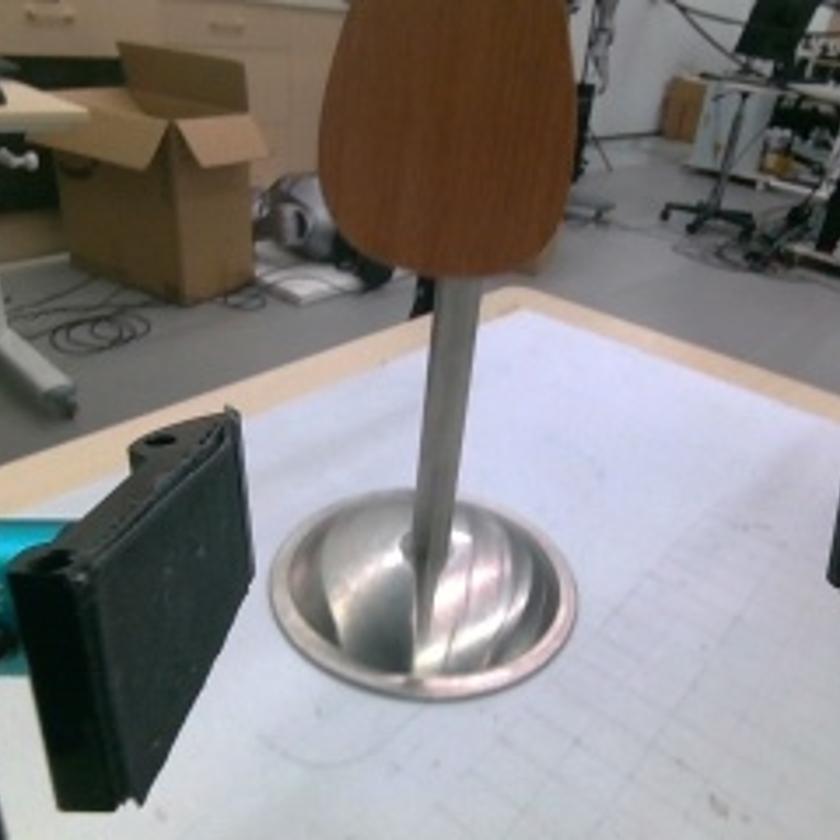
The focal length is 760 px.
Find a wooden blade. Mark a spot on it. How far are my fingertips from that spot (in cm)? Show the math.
Where the fingertips would meet: pixel (535, 462), depth ≈ 11.2 cm
Wooden blade: pixel (446, 113), depth ≈ 22.1 cm
Ahead = object depth - fingertip depth = 22.1 - 11.2 = 10.9 cm
Right of the fingertips ≈ -1.5 cm
Down from the fingertips ≈ -9.5 cm
Straight-line distance = √(ahead² + right² + down²) = √(10.9² + (-1.5)² + (-9.5)²) = 14.5 cm
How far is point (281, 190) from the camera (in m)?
2.583
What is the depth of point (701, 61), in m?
5.598
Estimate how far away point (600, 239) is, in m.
3.552
